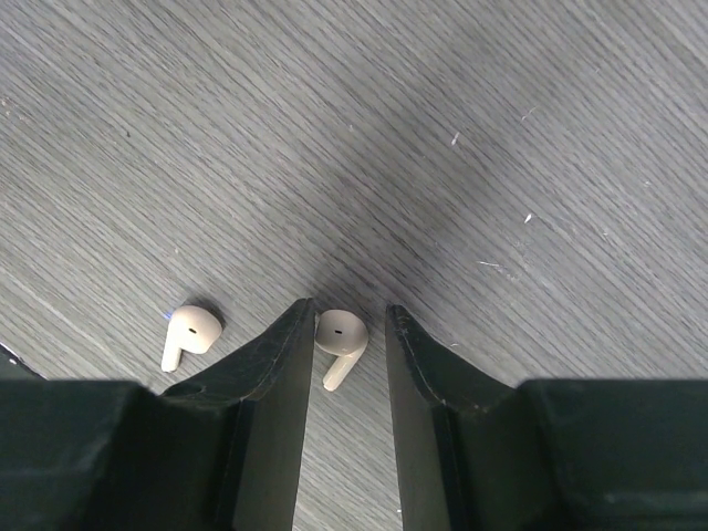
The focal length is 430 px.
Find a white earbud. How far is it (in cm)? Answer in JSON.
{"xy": [343, 336], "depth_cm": 15.0}
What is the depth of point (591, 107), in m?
0.129
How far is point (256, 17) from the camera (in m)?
0.132
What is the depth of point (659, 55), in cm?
12.4
